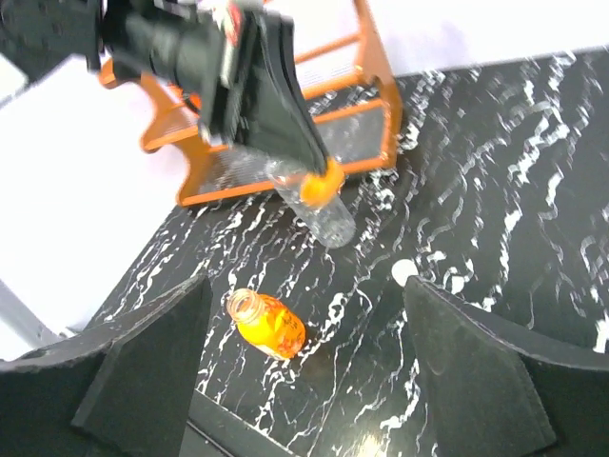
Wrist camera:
Q: How far to go forward till I'm level with the orange bottle seen at [267, 324]?
A: 123 mm
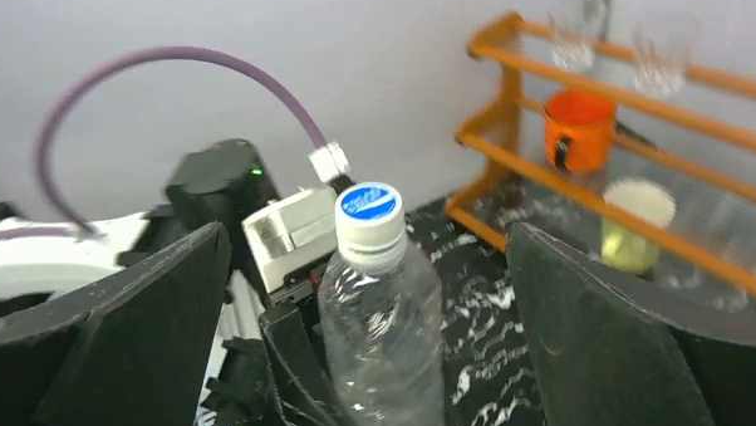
Q: How far to go forward till I'm level with the bottle seen at [379, 299]?
A: 18 mm
